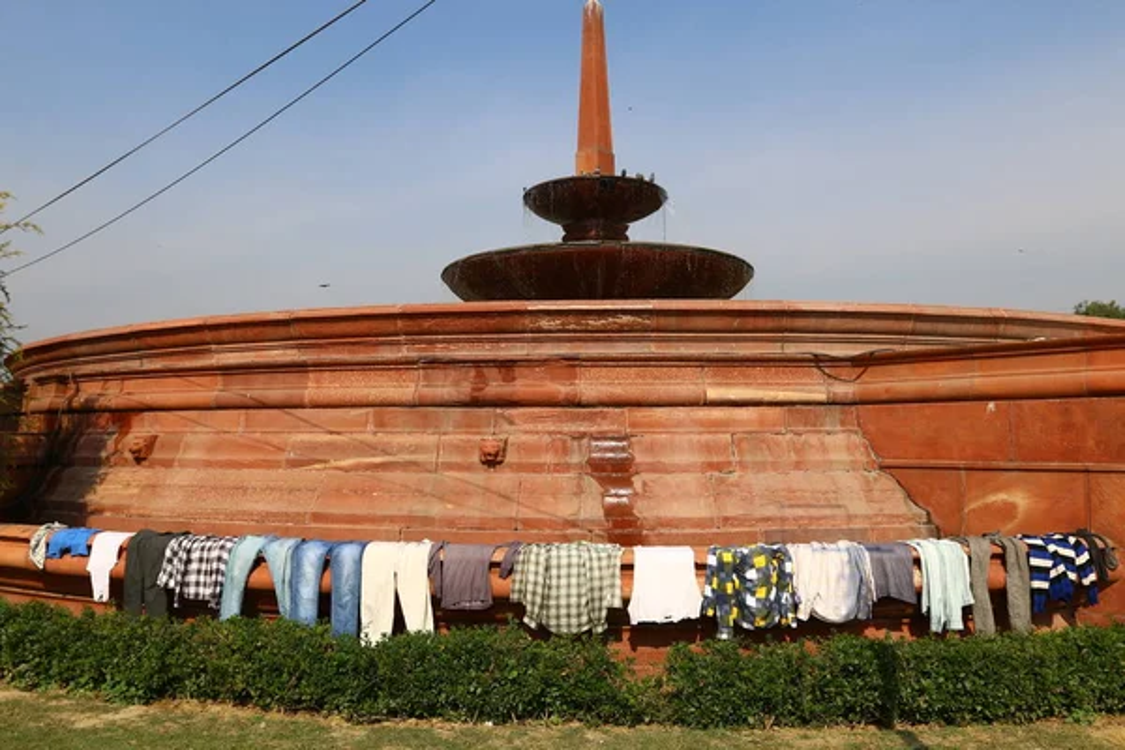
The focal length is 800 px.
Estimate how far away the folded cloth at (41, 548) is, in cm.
594.1
